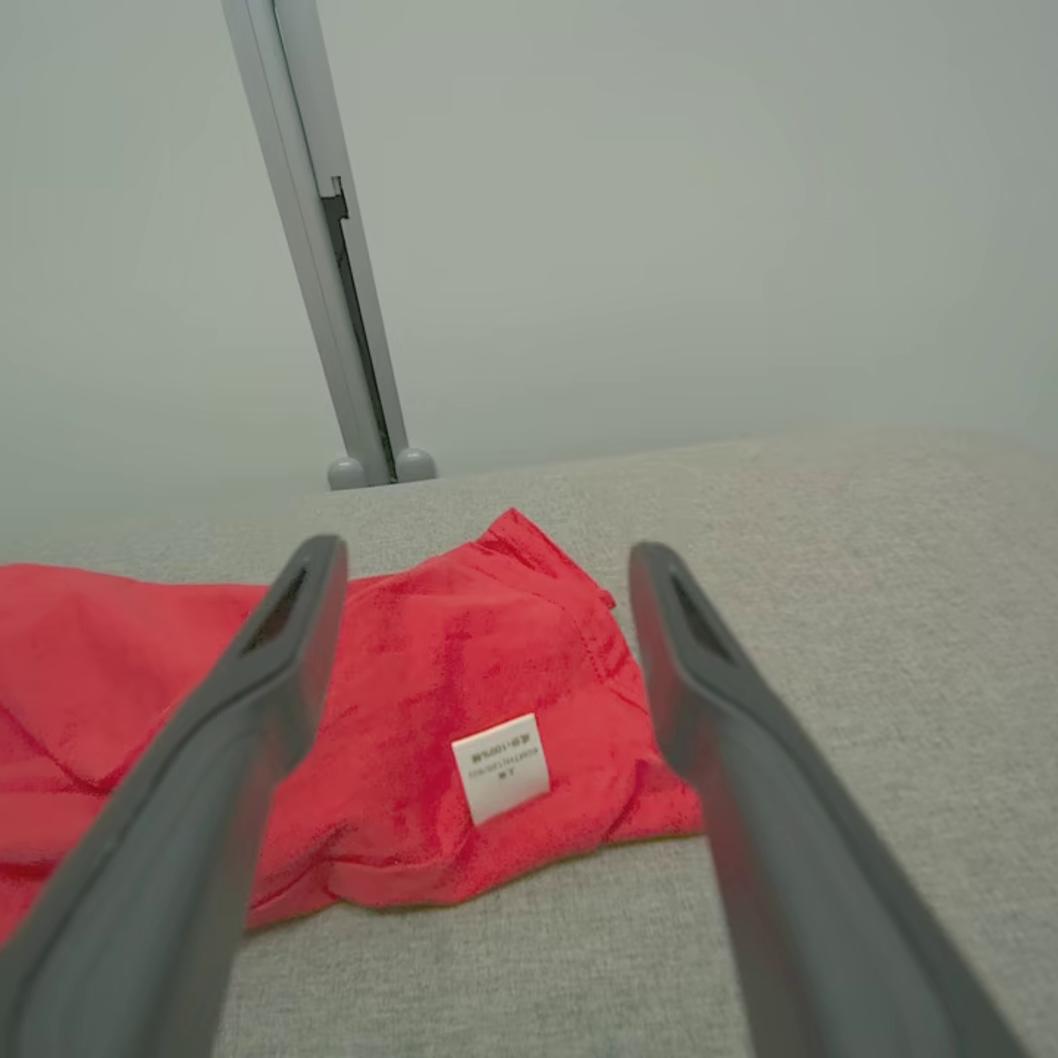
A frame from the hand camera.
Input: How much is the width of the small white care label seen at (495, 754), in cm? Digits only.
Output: 2.5
